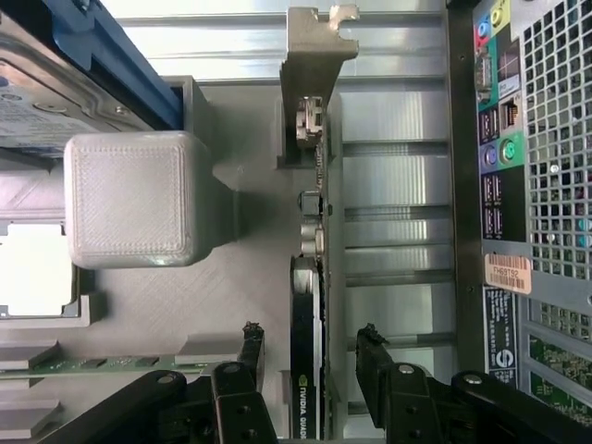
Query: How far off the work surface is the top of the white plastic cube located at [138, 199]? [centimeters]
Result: About 14.2 cm
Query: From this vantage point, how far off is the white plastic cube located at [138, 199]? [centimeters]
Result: About 7.5 cm
